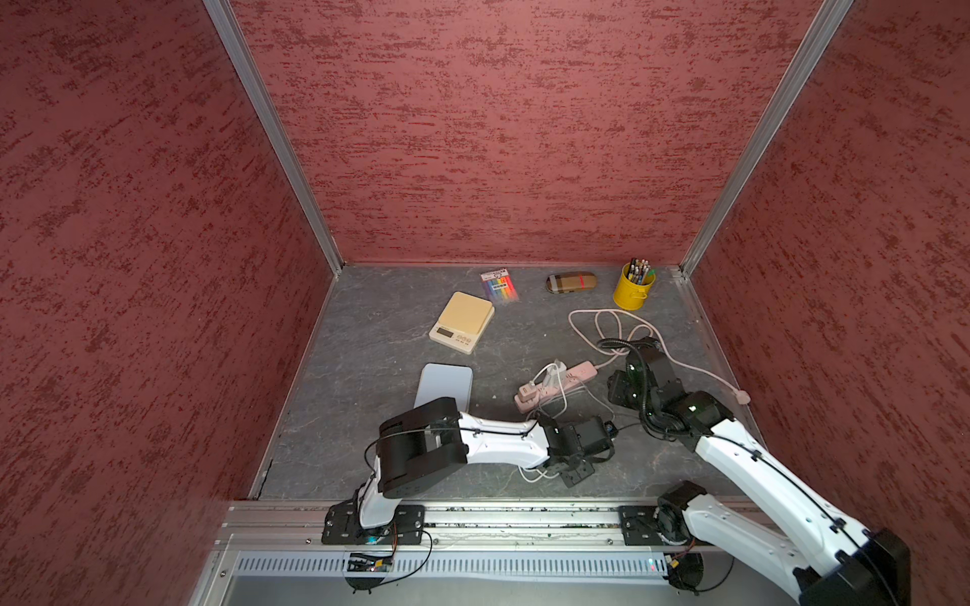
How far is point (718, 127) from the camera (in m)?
0.91
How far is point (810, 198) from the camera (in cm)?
78.9
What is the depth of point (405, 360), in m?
1.01
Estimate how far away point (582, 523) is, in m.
0.77
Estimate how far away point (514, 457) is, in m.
0.56
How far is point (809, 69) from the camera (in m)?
0.79
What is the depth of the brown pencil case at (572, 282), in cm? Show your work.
Endpoints: (545, 282), (598, 282)
Actual size ≈ 16.9 cm
Size in pixels = 598 − 545 = 53 px
Focal length ≈ 370 px
Distance from the camera = focal length × actual size / size in pixels = 370 × 16.9 / 53 = 118.0 cm
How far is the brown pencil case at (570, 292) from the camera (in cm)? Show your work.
Endpoints: (552, 293), (589, 291)
Actual size ≈ 11.9 cm
Size in pixels = √((589 − 552)² + (293 − 291)²) = 37 px
Distance from the camera = focal length × actual size / size in pixels = 370 × 11.9 / 37 = 119.0 cm
